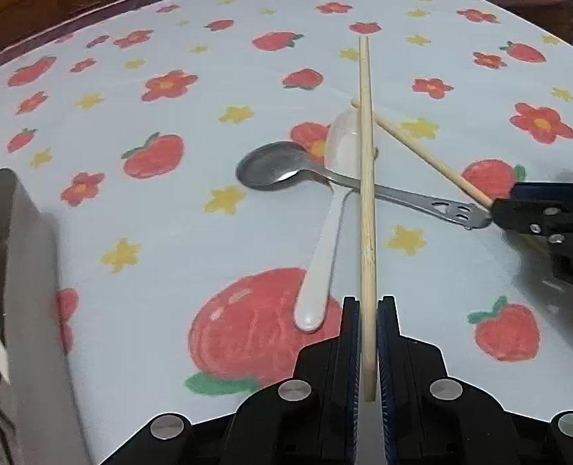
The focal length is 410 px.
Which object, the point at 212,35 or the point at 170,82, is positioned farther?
the point at 212,35

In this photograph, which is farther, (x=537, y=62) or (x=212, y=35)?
(x=212, y=35)

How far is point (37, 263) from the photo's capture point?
8.01 inches

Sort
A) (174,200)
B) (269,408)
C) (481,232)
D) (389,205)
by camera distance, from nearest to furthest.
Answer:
1. (269,408)
2. (481,232)
3. (389,205)
4. (174,200)

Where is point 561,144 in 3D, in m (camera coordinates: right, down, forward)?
(0.207, -0.066, 0.257)

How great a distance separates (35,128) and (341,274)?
0.339m

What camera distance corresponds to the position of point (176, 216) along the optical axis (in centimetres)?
24.9

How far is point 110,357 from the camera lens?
0.192 metres

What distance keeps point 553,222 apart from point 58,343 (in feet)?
0.841

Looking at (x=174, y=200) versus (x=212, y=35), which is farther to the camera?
(x=212, y=35)

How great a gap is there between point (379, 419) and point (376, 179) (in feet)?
0.480

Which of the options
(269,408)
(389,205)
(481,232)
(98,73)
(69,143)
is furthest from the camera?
(98,73)

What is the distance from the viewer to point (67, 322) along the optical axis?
20.7 cm

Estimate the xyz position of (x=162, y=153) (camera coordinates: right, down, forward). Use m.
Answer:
(-0.094, -0.057, 0.293)

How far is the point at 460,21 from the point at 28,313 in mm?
507

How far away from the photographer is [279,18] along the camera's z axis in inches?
17.53

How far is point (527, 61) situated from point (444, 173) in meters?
0.223

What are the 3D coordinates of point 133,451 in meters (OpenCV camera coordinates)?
(-0.031, 0.041, 0.067)

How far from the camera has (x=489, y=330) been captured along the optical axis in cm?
17.7

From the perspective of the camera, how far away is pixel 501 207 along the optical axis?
204 mm

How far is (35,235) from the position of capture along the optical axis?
21.4 cm

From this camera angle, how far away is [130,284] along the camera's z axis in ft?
0.722

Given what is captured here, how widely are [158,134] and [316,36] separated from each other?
0.206 metres
